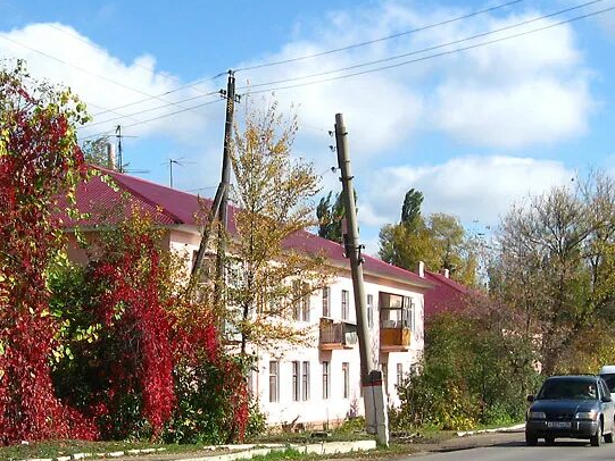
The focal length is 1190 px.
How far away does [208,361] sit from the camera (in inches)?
1174

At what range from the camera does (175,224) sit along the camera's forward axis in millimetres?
39180

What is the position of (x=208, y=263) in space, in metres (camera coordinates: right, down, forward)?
(-3.27, 1.11, 39.32)

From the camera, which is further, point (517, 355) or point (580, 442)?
point (517, 355)

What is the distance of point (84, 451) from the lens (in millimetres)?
23230

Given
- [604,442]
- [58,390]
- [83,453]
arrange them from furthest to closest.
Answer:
[604,442], [58,390], [83,453]

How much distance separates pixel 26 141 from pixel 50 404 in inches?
220

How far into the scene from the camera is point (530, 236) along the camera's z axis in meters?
66.2

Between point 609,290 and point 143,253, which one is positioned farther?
point 609,290

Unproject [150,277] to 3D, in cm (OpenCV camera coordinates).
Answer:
(-369, 111, 2785)

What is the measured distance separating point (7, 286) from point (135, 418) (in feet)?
18.9

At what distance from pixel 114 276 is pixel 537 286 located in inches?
1568

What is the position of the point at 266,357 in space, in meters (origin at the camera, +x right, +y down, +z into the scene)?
(-1.52, 4.72, 44.30)

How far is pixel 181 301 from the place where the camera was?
96.3ft

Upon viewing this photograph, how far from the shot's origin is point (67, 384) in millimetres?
27457

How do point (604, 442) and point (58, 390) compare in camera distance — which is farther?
point (604, 442)

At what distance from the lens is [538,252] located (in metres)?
65.7

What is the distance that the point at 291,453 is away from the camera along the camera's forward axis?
2769cm

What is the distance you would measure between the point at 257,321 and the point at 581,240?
1236 inches

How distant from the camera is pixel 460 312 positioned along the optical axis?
59956 millimetres

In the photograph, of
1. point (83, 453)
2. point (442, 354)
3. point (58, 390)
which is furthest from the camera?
point (442, 354)

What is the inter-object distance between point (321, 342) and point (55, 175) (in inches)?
1083

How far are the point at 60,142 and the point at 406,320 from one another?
136ft
